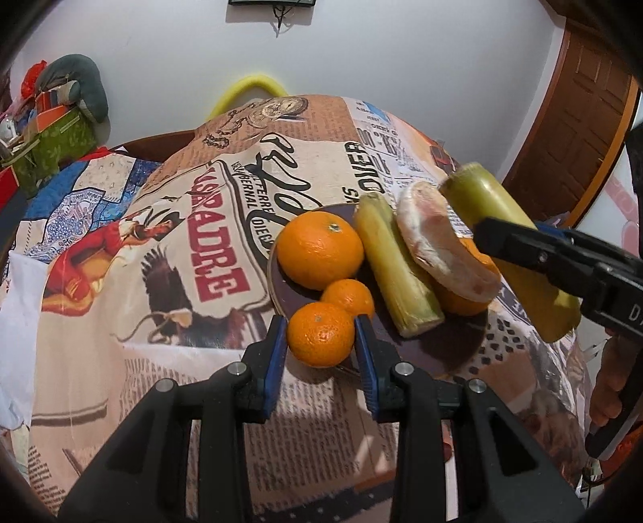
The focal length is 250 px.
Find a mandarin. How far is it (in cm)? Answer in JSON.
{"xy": [320, 249], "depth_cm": 16.3}
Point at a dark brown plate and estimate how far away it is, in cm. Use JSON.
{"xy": [447, 345], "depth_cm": 16.2}
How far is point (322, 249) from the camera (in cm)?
16.4
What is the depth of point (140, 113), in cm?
89.1
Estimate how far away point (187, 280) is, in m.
0.16
